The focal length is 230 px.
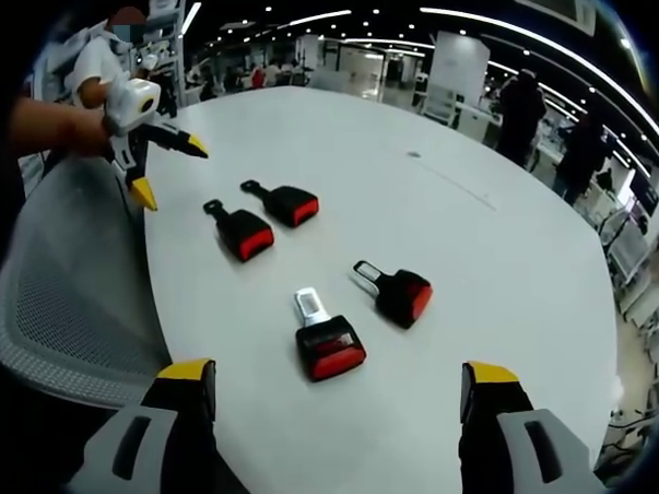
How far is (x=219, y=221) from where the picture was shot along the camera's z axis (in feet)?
0.925

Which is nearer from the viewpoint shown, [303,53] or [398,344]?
[398,344]

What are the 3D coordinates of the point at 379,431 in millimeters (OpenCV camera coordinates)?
(43, 156, 147)

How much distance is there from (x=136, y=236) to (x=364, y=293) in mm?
384

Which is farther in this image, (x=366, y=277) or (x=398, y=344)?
(x=366, y=277)

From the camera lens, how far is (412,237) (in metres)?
0.317

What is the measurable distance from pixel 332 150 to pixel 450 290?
16.27 inches

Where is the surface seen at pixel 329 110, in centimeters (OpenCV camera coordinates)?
(0.0, -56.5, 84.3)

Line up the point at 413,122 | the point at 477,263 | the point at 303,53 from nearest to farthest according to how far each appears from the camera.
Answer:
the point at 477,263 → the point at 413,122 → the point at 303,53

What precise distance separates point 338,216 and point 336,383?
228 millimetres

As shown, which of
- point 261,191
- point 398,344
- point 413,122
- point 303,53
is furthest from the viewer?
point 303,53

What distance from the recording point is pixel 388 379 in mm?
182

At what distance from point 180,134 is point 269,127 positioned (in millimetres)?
430

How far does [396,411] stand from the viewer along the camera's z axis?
0.160 meters

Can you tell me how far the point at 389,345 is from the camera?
8.09 inches

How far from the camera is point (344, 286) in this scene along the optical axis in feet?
0.829

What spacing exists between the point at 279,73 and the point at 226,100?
3.831 metres

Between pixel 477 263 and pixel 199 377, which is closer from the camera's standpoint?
pixel 199 377

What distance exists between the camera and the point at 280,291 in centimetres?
24.3

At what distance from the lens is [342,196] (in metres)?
0.378

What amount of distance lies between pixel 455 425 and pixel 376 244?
0.785 feet

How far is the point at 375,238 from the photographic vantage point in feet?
1.018

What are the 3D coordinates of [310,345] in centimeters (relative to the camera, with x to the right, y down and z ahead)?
(-1.5, 8.0, 17.5)
